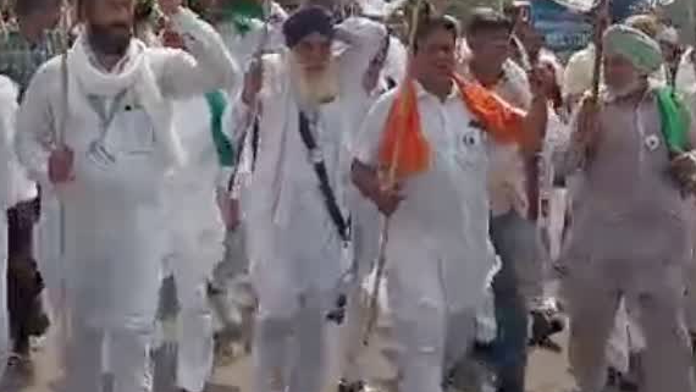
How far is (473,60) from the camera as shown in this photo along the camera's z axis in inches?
288

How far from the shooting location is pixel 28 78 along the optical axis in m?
7.81

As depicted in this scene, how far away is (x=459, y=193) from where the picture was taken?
671cm

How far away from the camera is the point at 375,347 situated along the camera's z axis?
9334 millimetres

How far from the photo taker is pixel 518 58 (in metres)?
9.11

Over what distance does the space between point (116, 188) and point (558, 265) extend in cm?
225

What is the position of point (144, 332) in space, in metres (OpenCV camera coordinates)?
(-0.70, 0.47, 6.03)

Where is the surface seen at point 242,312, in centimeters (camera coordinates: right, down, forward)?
(-60, 66, 1004)

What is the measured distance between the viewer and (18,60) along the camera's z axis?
7856 mm

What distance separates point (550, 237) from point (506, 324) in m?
1.90

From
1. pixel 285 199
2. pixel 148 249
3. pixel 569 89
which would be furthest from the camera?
pixel 569 89

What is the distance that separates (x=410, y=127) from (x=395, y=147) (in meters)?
0.09

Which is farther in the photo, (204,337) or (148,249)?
(204,337)

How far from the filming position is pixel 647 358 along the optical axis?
7.21m

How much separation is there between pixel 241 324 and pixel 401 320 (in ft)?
11.1

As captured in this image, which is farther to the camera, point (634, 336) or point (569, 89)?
point (569, 89)

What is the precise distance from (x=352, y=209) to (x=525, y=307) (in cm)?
85

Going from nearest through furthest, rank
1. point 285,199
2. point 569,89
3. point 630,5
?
point 285,199, point 569,89, point 630,5

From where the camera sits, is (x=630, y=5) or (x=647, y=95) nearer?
(x=647, y=95)

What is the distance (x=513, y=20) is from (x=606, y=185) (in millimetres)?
2157

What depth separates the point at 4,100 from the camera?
6329 mm

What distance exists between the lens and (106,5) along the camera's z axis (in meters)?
6.02

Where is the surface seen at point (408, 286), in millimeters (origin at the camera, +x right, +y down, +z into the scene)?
(227, 339, 6619)
